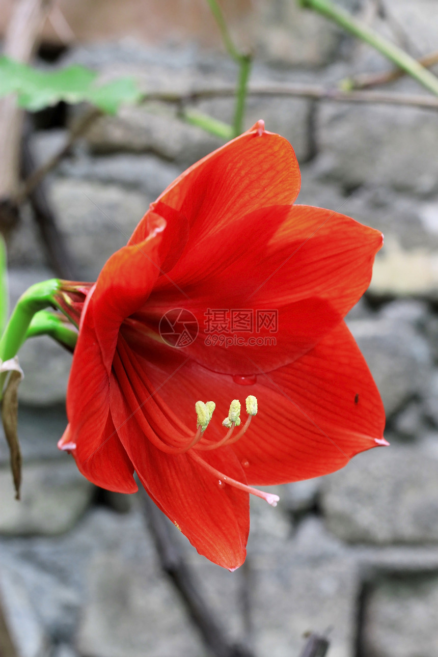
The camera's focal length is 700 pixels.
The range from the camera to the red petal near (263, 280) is 9.7 in.
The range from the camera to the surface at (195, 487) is 9.6 in.
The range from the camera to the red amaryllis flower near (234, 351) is 10.2 in.
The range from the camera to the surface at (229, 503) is 9.6 in.
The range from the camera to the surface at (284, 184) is 9.0 in.
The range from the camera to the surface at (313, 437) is 9.9 in.
